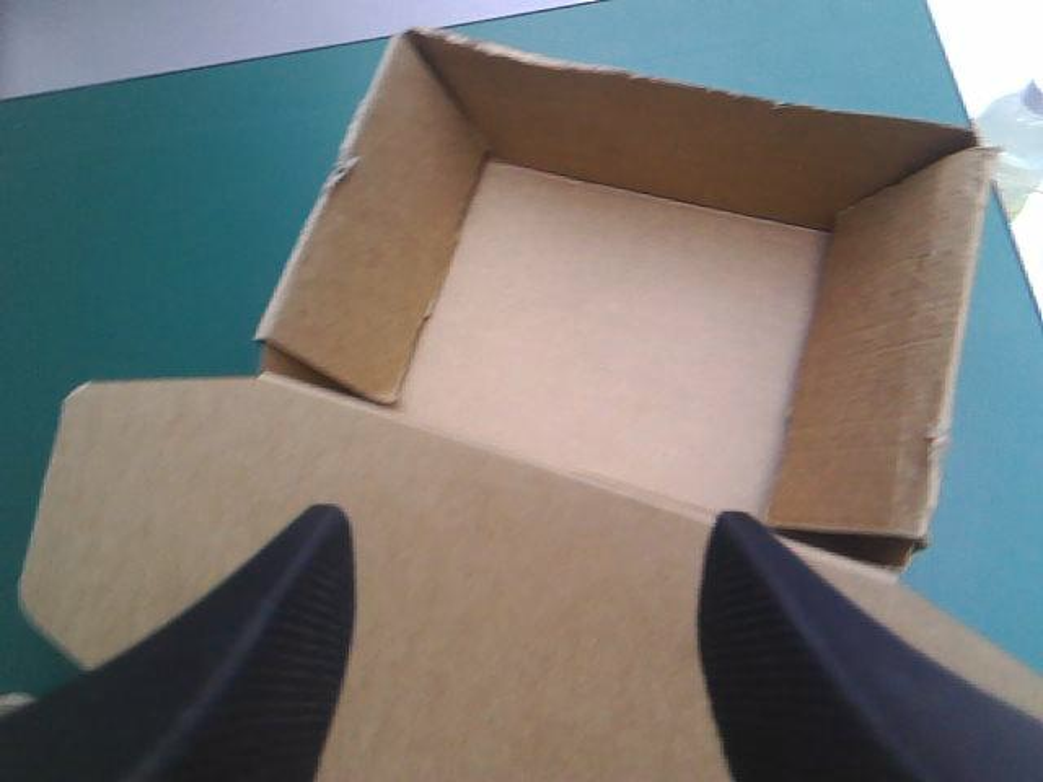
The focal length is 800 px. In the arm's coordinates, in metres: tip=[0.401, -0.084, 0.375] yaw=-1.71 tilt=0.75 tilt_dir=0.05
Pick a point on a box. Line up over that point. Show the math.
Box: at (686, 294)
Spot straight below the gripper: (619, 637)
Error right in the picture ≈ 0.042 m
Error up in the picture ≈ 0.182 m
Picture right, in the arm's axes = (cos(yaw), sin(yaw)) = (cos(-1.71), sin(-1.71)) = (-0.139, -0.990)
Picture up, in the arm's axes = (-sin(yaw), cos(yaw)) = (0.990, -0.139)
Move = error right * picture right + error up * picture up = 0.042 * (-0.139, -0.990) + 0.182 * (0.990, -0.139) = (0.174, -0.067) m
Goal = tip + move = (0.401, -0.084) + (0.174, -0.067) = (0.575, -0.151) m
Distance to move = sqrt(0.174^2 + (-0.067)^2) = 0.186 m
Lined up already (within 0.02 m)? 0.186 >= 0.02, so no
